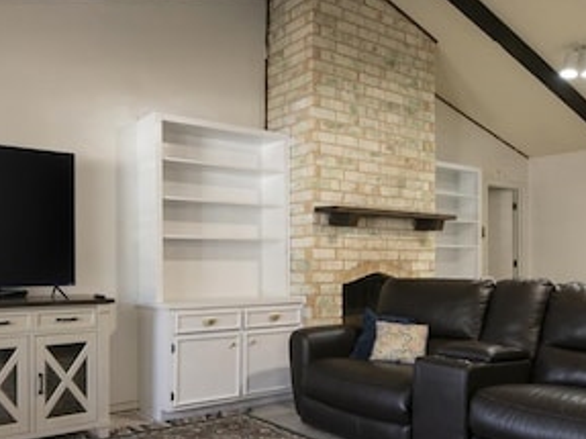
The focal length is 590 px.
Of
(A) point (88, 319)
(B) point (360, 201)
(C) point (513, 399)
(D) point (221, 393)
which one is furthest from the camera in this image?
(B) point (360, 201)

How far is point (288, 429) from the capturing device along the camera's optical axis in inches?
140

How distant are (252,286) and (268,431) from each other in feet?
4.72

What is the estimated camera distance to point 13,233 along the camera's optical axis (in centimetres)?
321

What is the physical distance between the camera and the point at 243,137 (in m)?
4.62

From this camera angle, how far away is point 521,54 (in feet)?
17.8

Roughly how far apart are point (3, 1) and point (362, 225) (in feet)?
10.0

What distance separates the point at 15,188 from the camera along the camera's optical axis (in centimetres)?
323

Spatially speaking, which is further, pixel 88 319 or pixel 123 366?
pixel 123 366

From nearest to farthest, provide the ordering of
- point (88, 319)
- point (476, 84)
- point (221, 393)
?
point (88, 319), point (221, 393), point (476, 84)

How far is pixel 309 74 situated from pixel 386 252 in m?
1.59

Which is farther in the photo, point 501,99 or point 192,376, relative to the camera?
point 501,99

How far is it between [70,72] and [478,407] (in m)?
3.18

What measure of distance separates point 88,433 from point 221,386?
0.95 m

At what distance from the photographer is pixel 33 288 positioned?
3579 millimetres

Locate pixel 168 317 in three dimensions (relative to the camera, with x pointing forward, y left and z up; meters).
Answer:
(3.70, 0.82, -0.64)

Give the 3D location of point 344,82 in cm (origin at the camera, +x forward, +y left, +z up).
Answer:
(480, -37, 105)

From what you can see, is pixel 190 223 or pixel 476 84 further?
pixel 476 84

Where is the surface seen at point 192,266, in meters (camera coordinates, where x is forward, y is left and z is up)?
(4.36, 0.77, -0.36)

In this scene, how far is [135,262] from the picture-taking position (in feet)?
13.2

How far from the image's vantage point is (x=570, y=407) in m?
2.53

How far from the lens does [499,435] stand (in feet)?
8.76

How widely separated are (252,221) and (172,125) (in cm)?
101
